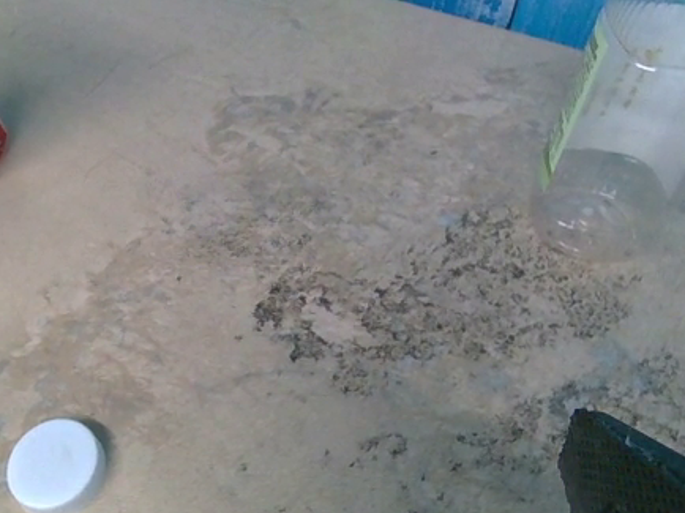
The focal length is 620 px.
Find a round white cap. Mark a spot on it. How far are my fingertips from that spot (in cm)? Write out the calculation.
Where the fingertips would meet: at (262, 447), depth ≈ 9.6 cm
Round white cap: at (57, 461), depth ≈ 26.0 cm
Ahead = object depth − fingertip depth = 26.0 − 9.6 = 16.4 cm
Right of the fingertips ≈ -8.4 cm
Down from the fingertips ≈ 6.3 cm
Distance = √(ahead² + right² + down²) = √(16.4² + (-8.4)² + 6.3²) = 19.5 cm
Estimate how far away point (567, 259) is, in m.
0.333
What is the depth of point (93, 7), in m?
0.529
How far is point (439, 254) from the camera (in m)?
0.338
